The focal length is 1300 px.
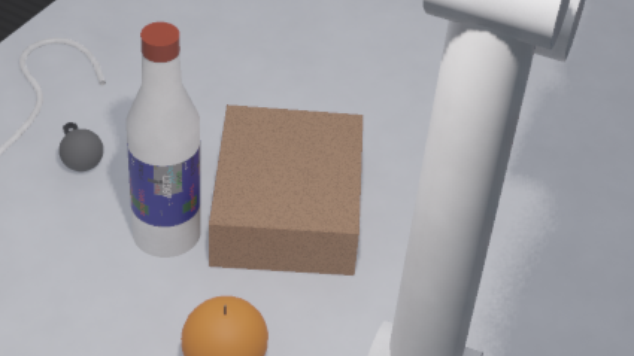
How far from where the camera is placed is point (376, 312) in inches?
44.76

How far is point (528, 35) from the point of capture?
2.143 ft

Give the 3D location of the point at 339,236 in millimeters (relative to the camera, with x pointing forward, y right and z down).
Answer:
(1126, 19, 50)

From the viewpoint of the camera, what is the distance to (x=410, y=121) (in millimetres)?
1309

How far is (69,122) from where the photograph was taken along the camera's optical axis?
127.1 centimetres

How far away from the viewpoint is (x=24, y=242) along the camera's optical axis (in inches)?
46.21

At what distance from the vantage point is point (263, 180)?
1.16 metres

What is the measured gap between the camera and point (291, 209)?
3.737ft

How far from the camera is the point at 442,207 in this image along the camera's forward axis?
0.75 m

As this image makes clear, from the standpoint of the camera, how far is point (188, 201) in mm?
1131

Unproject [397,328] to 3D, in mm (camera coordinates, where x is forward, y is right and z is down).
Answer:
(830, 51, 96)
